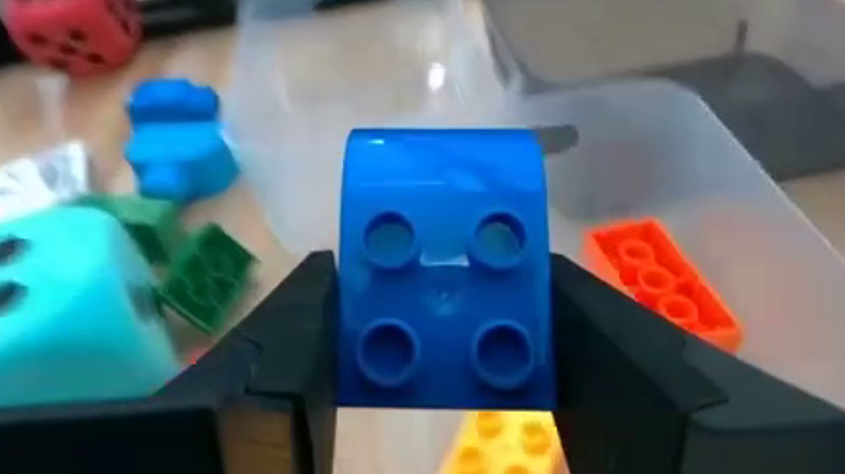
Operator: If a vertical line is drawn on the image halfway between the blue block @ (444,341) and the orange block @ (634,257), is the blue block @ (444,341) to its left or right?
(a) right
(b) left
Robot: (b) left
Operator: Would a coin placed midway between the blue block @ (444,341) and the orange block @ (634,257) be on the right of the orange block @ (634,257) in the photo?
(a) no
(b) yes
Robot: (a) no
